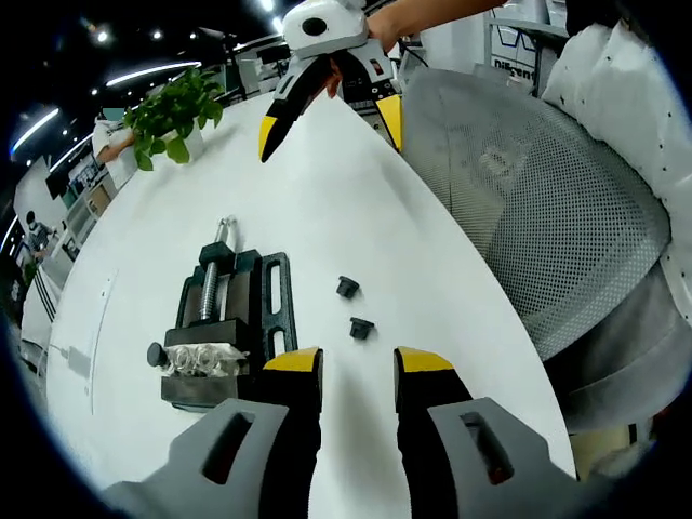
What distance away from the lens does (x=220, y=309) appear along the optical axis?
0.168m

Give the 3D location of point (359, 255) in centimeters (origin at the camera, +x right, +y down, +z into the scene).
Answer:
(0.5, 0.3, 22.6)

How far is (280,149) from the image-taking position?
1.447 ft

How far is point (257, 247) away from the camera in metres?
0.251

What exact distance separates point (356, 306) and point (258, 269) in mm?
101

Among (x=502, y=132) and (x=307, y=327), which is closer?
(x=307, y=327)

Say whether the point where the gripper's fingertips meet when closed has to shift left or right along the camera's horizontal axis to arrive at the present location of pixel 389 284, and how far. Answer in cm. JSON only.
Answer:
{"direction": "right", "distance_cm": 2.8}

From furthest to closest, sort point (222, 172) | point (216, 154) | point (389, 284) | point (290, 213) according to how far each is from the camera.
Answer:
1. point (216, 154)
2. point (222, 172)
3. point (290, 213)
4. point (389, 284)

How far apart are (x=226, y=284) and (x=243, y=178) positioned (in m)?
0.267

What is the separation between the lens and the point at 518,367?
13.2 centimetres

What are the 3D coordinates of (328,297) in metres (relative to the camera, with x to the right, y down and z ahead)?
(-0.023, 0.040, 0.198)

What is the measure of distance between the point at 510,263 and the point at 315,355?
210 millimetres

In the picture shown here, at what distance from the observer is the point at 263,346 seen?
16.5 centimetres

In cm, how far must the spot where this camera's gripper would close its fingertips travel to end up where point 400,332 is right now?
6.5

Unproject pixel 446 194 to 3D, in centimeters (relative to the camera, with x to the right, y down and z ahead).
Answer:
(12.1, -7.7, 27.8)

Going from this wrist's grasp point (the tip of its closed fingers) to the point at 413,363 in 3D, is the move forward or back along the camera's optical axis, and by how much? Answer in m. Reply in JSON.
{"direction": "back", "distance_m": 0.026}

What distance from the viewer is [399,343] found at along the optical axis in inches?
6.48

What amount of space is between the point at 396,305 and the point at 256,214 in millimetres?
223

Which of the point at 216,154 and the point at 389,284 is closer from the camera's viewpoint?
the point at 389,284

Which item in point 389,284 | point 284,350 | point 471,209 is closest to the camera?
point 284,350

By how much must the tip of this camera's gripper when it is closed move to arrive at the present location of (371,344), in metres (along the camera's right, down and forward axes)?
(0.010, 0.013, 0.051)

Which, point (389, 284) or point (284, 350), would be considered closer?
point (284, 350)

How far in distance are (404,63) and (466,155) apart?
7.320 ft

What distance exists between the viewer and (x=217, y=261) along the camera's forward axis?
190 millimetres

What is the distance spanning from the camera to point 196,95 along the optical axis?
0.409 metres

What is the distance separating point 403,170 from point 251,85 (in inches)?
205.69

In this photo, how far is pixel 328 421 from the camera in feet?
0.426
